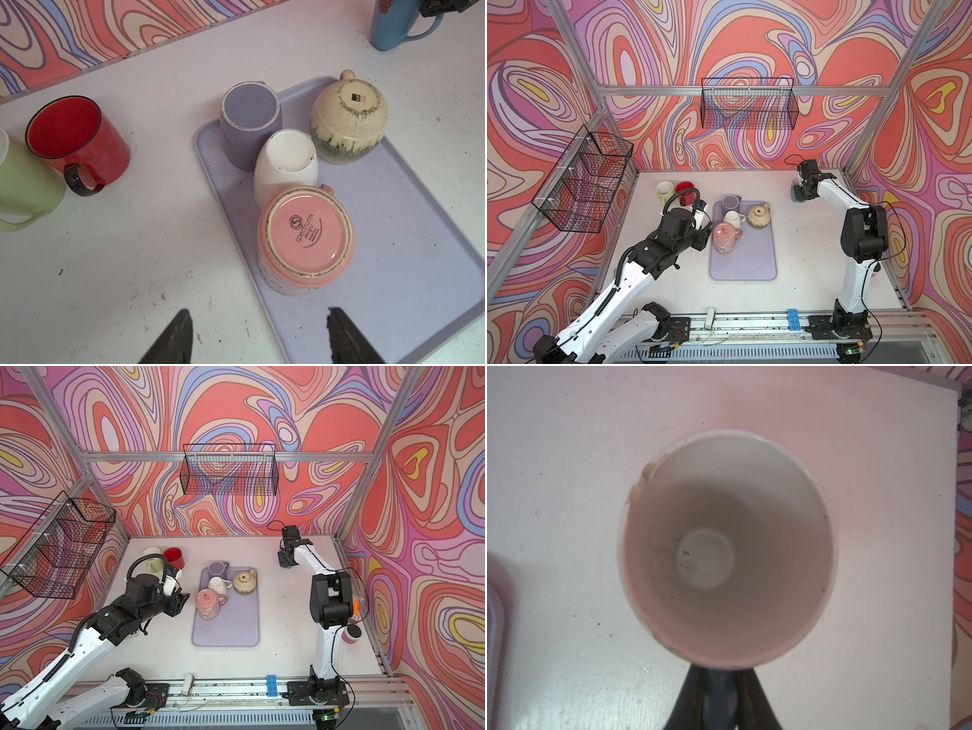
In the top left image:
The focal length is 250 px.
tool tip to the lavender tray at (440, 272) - 0.32 m.
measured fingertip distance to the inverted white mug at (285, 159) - 0.18 m.
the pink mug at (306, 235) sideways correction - Right: 0.04 m.
